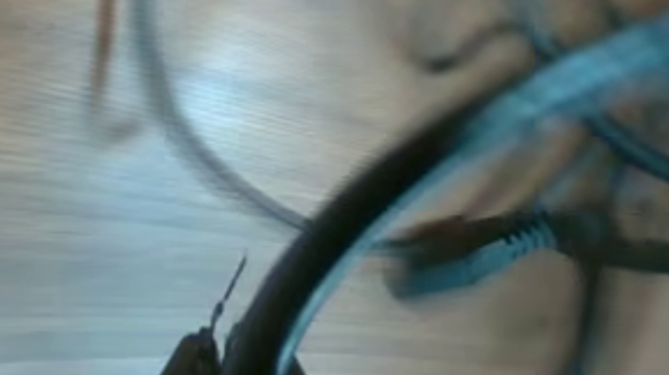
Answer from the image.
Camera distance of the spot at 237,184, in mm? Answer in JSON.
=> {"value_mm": 358}
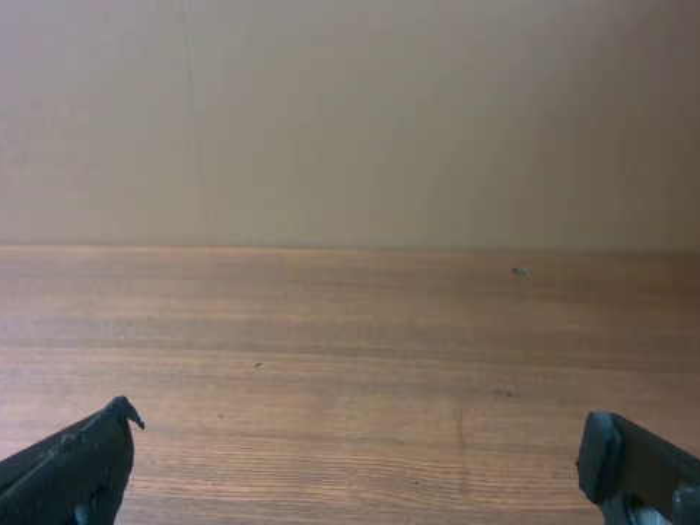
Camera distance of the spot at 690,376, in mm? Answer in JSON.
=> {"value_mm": 391}
